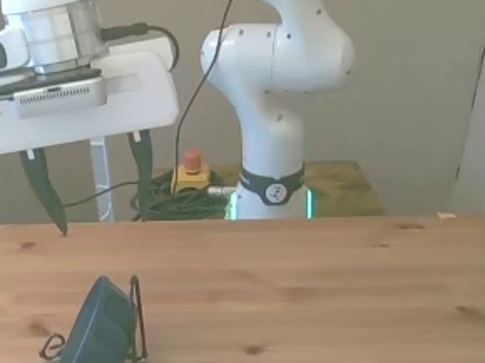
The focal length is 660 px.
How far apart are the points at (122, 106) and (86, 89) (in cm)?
3.8
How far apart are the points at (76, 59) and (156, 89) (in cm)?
7.9
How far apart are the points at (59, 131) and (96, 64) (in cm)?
7.5
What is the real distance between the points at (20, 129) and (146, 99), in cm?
12.7
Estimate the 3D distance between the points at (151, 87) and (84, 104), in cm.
6.7
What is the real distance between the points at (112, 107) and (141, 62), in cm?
5.1
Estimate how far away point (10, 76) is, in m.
0.609
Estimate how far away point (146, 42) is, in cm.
61.3
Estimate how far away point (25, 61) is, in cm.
59.1
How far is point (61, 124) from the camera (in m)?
0.639
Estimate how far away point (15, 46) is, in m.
0.585
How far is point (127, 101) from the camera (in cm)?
62.6
